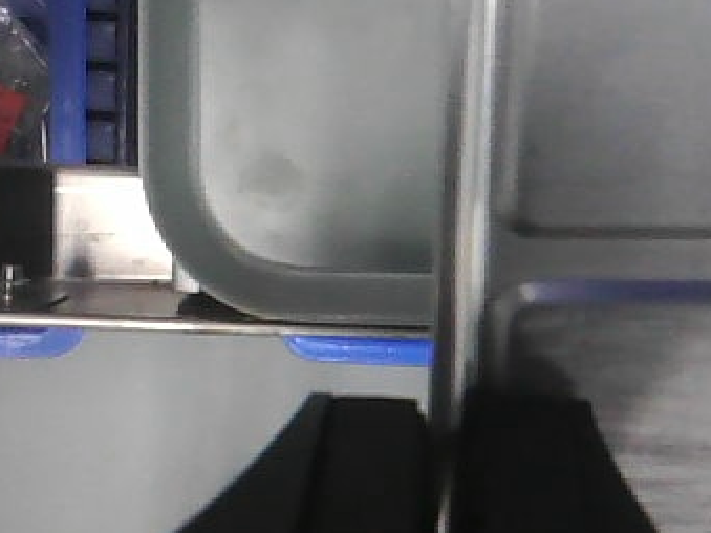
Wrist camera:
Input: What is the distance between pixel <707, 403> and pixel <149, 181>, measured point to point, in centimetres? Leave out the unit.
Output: 15.5
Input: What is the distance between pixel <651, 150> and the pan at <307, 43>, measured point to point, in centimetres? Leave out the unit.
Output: 14.9
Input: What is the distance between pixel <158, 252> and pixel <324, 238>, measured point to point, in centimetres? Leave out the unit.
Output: 5.6
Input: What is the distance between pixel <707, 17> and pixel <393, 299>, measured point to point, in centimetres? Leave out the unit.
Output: 14.6
